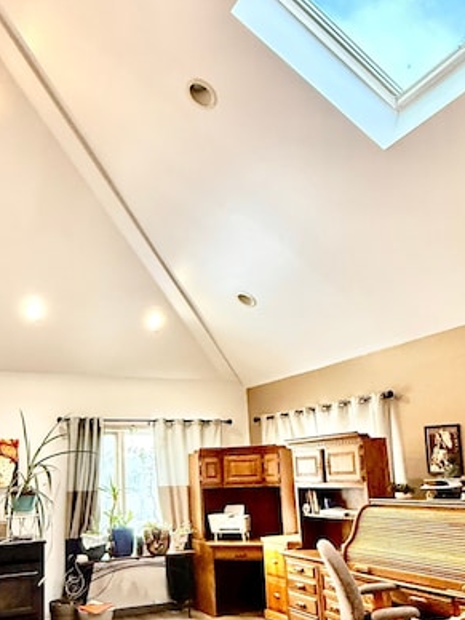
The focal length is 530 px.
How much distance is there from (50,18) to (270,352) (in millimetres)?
3735

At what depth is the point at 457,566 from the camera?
3.32m

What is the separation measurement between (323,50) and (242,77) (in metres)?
0.48

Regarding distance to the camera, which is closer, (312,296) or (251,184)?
(251,184)

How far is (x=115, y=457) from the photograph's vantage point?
19.3 ft

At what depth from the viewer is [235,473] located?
5.77 m

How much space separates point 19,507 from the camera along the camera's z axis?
4.93 meters

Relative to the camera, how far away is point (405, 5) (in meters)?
3.18

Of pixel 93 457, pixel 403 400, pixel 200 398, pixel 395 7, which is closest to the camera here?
pixel 395 7

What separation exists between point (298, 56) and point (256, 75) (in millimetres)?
247

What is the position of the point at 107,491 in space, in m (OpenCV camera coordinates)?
(-1.45, 2.12, 5.72)

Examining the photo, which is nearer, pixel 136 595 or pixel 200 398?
pixel 136 595

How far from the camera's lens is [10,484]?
5.18 m

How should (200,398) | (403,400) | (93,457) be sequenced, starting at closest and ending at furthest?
(403,400), (93,457), (200,398)

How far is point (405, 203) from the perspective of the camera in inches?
144

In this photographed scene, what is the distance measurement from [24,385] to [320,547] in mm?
3835

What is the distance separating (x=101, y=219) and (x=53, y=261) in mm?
618

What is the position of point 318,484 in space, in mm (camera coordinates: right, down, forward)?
(788, 1692, 4912)

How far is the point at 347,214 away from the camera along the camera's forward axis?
3.93m

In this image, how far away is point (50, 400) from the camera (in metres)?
5.76

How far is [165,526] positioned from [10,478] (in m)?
1.84

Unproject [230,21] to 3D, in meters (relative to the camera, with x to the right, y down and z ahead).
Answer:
(-0.04, -1.51, 3.15)

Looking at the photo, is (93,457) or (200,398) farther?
(200,398)
